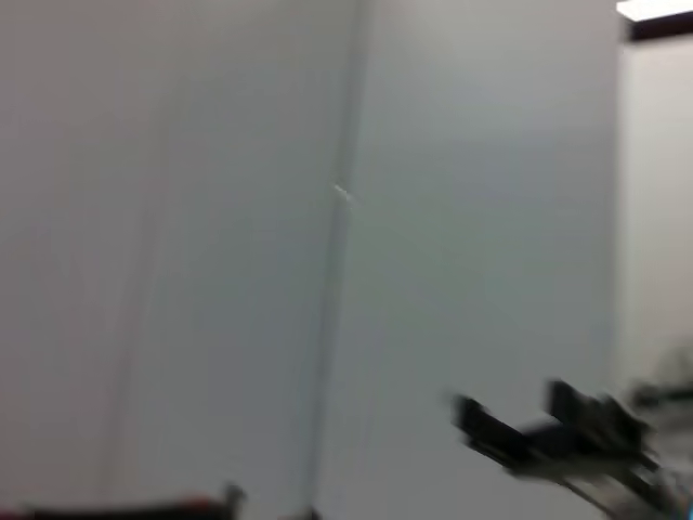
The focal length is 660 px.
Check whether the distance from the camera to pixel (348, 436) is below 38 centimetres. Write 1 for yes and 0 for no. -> 0
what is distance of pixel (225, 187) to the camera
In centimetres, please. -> 78.0 centimetres
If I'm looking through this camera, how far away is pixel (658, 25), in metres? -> 1.938 metres
